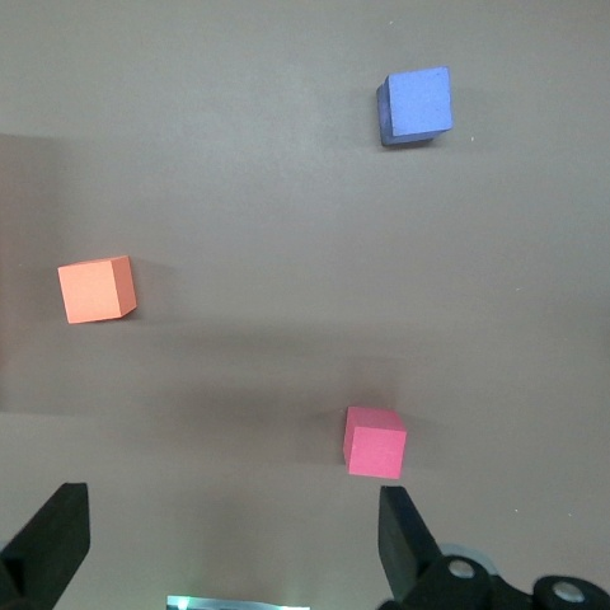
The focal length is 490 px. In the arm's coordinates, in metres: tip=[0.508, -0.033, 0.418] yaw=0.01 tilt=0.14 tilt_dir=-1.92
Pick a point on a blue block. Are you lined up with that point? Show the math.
Blue block: pixel (413, 98)
Going straight down, the gripper lands at: (275, 285)
Offset right in the picture ≈ 0.141 m
Offset up in the picture ≈ 0.193 m
Picture right, in the arm's axes = (cos(yaw), sin(yaw)) = (cos(0.01), sin(0.01)) = (1.000, 0.010)
Picture up, in the arm's axes = (-sin(yaw), cos(yaw)) = (-0.010, 1.000)
Move = offset right × picture right + offset up × picture up = 0.141 × (1.000, 0.010) + 0.193 × (-0.010, 1.000) = (0.139, 0.194) m
New position = tip + move = (0.508, -0.033) + (0.139, 0.194) = (0.647, 0.161) m
Length of the move = √(0.139² + 0.194²) = 0.239 m
Lined up (within 0.02 m)? 0.239 ≥ 0.02, so no
